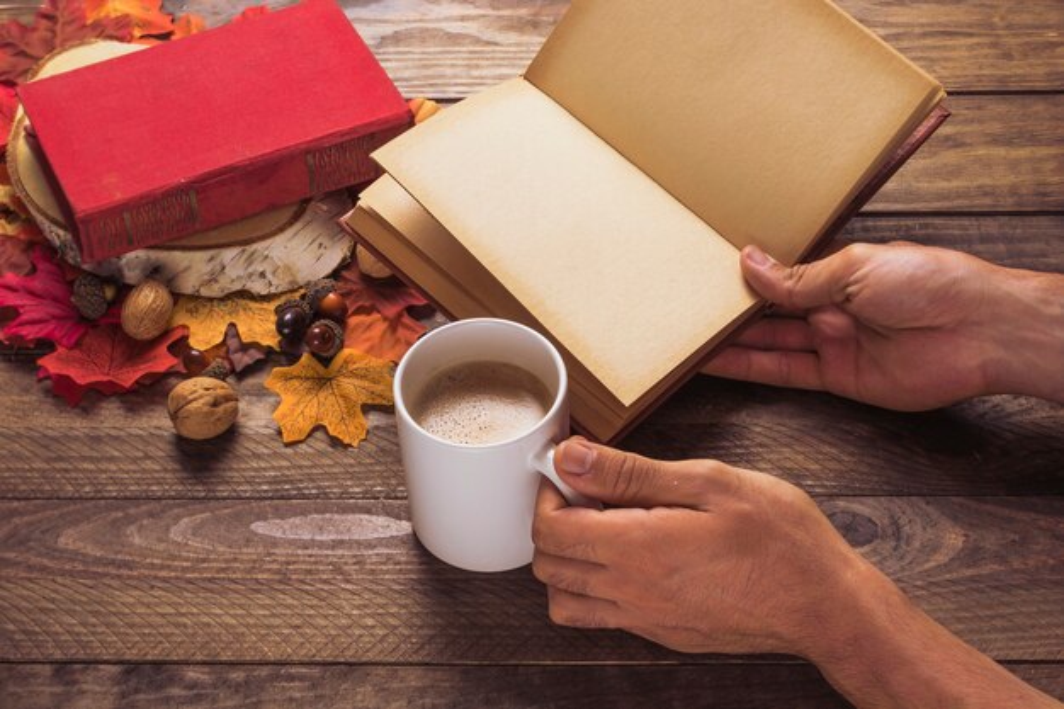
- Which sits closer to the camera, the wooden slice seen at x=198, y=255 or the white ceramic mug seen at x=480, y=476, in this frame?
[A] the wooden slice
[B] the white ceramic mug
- [B]
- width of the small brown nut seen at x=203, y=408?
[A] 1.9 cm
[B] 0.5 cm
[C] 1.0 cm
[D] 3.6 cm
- [D]
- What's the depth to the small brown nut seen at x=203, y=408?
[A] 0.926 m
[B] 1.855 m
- [A]
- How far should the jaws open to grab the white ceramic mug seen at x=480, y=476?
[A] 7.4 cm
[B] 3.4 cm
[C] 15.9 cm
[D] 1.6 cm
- [A]
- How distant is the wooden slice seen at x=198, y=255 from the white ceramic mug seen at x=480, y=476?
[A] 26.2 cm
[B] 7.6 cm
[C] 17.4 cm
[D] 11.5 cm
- [A]
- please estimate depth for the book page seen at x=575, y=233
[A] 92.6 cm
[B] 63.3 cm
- [A]
